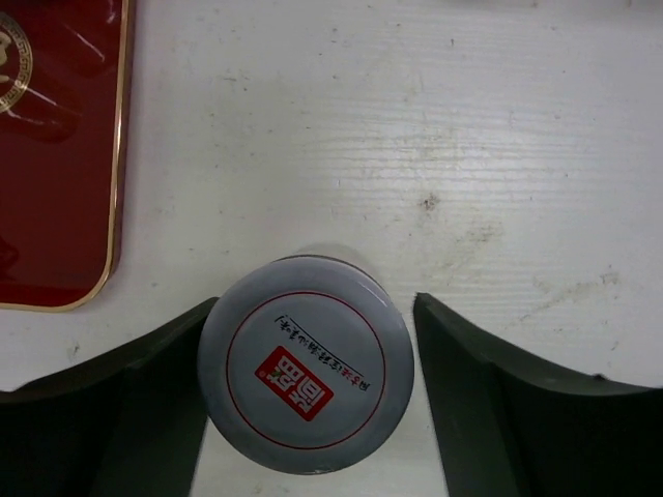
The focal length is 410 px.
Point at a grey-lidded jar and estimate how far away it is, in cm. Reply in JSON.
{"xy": [307, 359], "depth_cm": 10.7}
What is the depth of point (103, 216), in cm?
20.6
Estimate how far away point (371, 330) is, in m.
0.11
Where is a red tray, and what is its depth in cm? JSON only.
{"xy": [65, 49], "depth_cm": 20.3}
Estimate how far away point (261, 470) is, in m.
0.21
